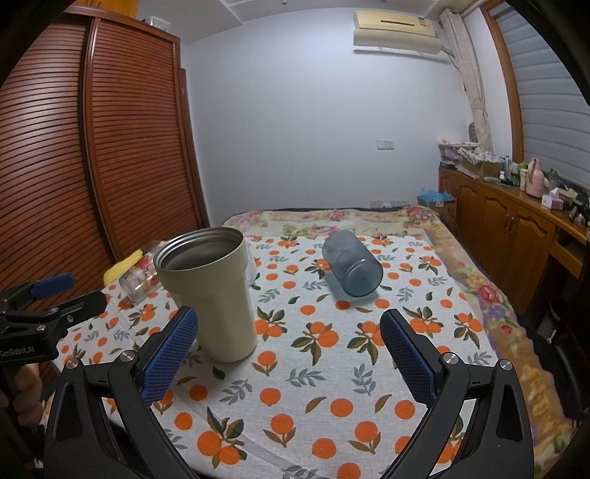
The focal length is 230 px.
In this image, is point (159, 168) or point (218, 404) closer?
point (218, 404)

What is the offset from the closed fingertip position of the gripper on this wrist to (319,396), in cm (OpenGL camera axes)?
(2.8, -11.0, -5.2)

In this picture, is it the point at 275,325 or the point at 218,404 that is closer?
the point at 218,404

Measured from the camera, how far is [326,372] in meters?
0.21

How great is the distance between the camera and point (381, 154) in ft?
6.41

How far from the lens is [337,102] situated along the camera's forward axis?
5.928 ft

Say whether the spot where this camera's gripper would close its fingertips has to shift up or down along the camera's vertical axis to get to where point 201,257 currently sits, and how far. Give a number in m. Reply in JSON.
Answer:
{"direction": "up", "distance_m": 0.023}

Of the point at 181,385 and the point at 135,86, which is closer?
the point at 181,385

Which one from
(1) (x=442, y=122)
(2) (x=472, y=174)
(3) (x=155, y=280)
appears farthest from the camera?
(1) (x=442, y=122)

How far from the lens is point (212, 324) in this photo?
0.20m

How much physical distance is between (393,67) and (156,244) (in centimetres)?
238.6

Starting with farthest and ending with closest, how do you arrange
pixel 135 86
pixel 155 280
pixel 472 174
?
pixel 472 174 → pixel 135 86 → pixel 155 280

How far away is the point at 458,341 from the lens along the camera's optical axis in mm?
202

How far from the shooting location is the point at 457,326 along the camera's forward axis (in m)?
0.22

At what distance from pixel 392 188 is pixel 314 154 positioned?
2.783 feet

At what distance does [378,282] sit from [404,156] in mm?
2103

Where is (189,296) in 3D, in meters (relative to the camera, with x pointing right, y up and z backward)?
(-0.082, -0.043, -0.173)

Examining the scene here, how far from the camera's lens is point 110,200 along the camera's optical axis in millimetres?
726

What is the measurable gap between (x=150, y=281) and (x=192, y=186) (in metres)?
1.16

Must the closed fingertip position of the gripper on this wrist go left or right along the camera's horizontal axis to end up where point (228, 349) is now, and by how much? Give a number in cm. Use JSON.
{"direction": "left", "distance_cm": 6.4}

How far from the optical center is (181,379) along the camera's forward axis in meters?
0.20

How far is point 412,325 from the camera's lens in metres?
0.24

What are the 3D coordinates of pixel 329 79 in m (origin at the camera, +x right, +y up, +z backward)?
(0.381, 1.562, -1.708)

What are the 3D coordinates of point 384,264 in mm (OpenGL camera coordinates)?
(171, -36, -384)

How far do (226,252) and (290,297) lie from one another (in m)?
0.14

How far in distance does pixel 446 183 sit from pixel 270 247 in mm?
2077

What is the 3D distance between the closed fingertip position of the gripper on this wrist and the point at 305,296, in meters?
0.21
